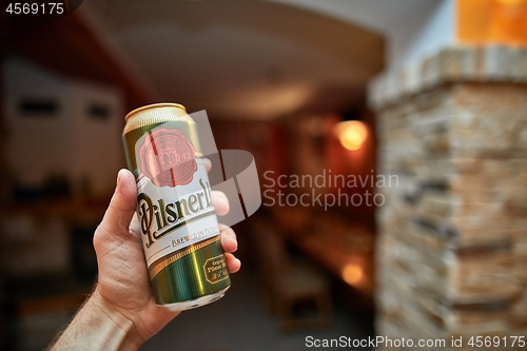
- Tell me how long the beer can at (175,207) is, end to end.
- 6.5 inches
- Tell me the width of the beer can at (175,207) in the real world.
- 2.4 inches
